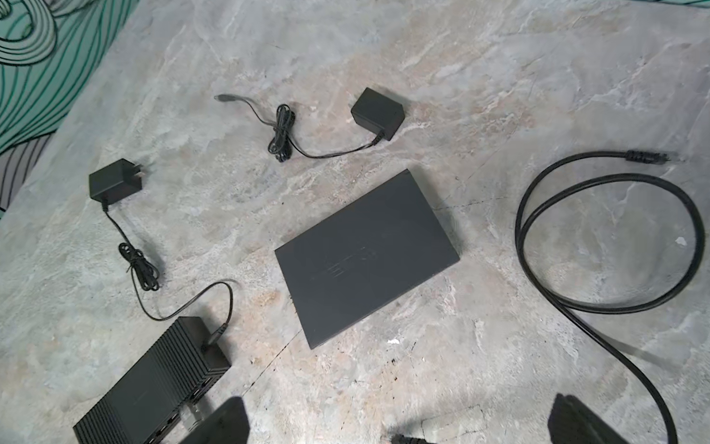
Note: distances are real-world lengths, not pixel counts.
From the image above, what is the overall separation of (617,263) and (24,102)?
2.653 ft

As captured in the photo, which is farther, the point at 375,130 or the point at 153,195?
the point at 153,195

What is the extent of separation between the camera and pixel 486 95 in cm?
35.4

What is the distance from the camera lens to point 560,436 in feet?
0.243

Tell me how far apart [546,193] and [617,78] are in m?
0.145

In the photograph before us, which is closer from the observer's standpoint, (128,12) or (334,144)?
(334,144)

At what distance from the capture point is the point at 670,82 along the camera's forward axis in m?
0.294

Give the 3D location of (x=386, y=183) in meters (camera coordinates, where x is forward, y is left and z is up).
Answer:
(0.332, -0.034, 0.036)

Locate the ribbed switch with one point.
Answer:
[153, 395]

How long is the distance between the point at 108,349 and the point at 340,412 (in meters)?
0.282

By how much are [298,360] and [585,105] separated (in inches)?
15.12

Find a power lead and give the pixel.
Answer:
(193,302)

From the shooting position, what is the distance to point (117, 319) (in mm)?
414

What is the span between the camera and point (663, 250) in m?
0.255

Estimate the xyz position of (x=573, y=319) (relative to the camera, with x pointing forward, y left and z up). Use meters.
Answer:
(0.260, -0.191, -0.080)

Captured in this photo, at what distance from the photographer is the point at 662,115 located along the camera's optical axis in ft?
0.944

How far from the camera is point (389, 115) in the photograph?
1.164ft

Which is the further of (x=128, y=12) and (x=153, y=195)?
(x=128, y=12)

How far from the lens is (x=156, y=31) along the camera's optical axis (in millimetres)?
560
